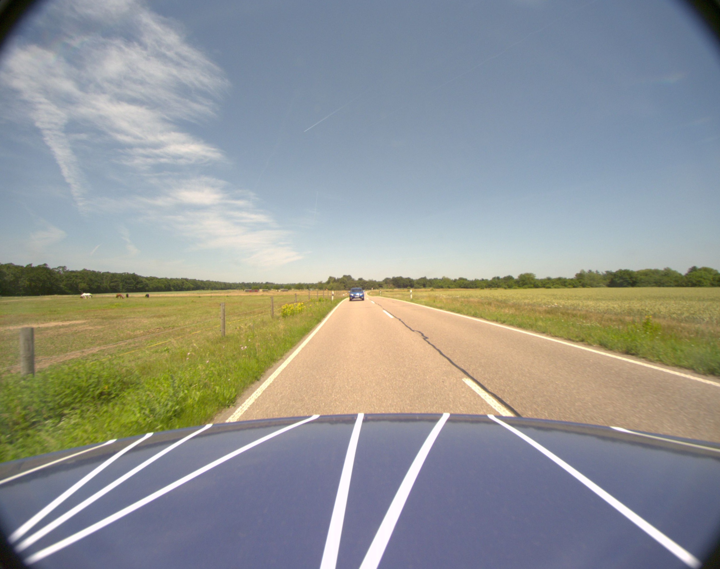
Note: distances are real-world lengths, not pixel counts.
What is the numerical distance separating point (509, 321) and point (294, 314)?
1050cm

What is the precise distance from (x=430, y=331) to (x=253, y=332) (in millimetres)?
6637

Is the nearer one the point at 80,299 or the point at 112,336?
the point at 112,336

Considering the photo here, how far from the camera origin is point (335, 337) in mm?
8365

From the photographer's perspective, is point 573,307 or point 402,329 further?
point 573,307

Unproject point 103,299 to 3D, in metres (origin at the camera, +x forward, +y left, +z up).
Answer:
(58.57, 59.71, -2.70)

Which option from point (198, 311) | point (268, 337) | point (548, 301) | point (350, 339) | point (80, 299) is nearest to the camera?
point (268, 337)

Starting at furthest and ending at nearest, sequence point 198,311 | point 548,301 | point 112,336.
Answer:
point 198,311 → point 548,301 → point 112,336

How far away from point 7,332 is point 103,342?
945cm

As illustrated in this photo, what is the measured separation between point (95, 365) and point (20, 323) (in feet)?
67.9

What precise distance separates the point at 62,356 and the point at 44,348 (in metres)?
2.61

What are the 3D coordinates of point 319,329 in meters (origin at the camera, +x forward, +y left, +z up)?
(10.19, 1.70, -1.70)

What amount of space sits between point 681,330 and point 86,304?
72.8m

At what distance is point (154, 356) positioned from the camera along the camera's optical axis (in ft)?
25.9

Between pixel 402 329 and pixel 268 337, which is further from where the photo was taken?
pixel 402 329

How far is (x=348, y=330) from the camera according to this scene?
964cm

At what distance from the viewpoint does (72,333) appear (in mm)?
13829

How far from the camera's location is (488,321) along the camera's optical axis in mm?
10049

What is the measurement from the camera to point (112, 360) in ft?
26.5

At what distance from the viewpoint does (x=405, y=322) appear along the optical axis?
36.7 feet

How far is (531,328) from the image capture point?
799cm

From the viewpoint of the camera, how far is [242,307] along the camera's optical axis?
25733mm

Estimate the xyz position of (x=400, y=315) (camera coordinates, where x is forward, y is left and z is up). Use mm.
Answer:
(13559, -2082, -1526)
